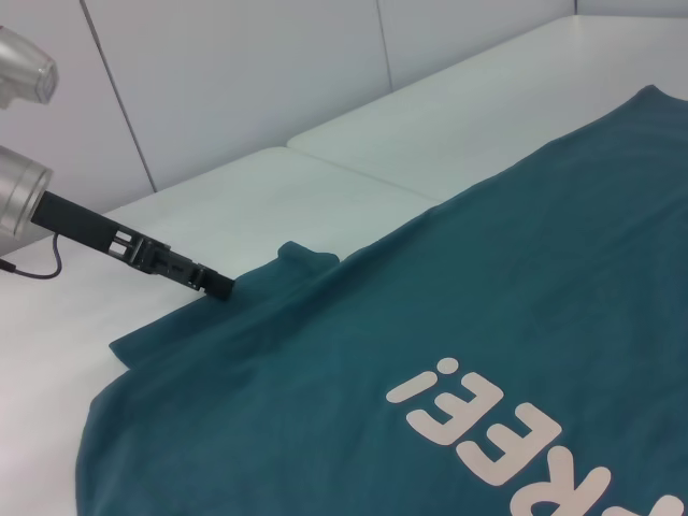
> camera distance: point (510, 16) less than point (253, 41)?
no
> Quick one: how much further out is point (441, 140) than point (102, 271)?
approximately 0.117 meters
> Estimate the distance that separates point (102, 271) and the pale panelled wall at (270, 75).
approximately 0.378 meters
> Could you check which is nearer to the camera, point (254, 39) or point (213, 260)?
point (213, 260)
